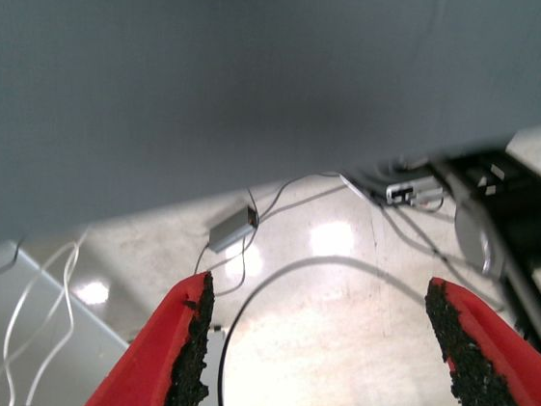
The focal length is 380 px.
Is the separation between pixel (x=183, y=78) and the camera under 0.1 metres? Answer: No.
From this vantage point, how far off is pixel (x=17, y=240)? Answer: 0.249 metres.
Depth reading at pixel (x=205, y=122)? Answer: 0.196 metres.
Camera distance of pixel (x=449, y=6)? Answer: 0.162 metres.
Is pixel (x=199, y=155) at less than 0.1 metres from the camera? Answer: No.
Is pixel (x=37, y=115) nearer than 0.5 metres to the camera or not? Answer: Yes.
